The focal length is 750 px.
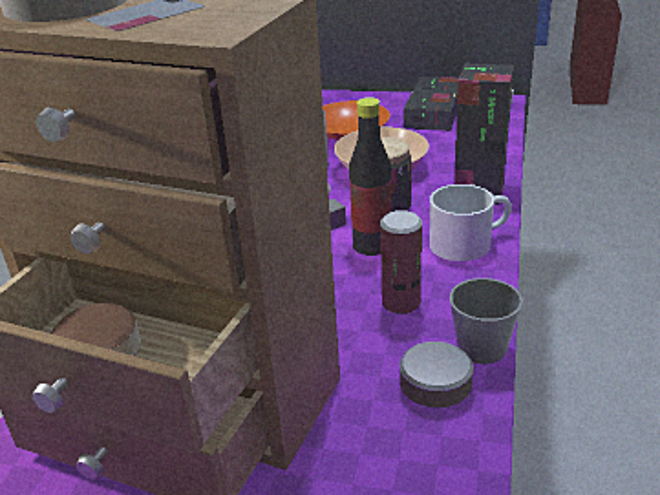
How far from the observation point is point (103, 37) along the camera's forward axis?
1.947 ft

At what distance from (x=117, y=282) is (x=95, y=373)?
185 millimetres

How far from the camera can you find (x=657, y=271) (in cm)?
225.3

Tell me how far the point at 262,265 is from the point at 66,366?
19.6 centimetres

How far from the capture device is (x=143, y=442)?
2.334ft

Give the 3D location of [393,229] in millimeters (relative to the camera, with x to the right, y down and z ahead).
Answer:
(79, -22, 941)

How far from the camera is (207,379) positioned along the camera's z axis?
65.2 centimetres

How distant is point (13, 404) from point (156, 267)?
238 millimetres

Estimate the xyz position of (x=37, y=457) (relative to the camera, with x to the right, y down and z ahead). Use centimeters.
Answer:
(-32.7, 23.5, 82.8)

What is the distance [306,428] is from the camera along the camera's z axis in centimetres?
82.8

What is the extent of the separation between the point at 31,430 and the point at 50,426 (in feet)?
0.113

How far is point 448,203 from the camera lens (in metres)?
1.156

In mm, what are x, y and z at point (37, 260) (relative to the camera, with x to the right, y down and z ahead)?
(-313, 14, 800)

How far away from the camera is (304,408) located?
81.2 centimetres

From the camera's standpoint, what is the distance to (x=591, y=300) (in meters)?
2.152

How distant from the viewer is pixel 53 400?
0.649 m
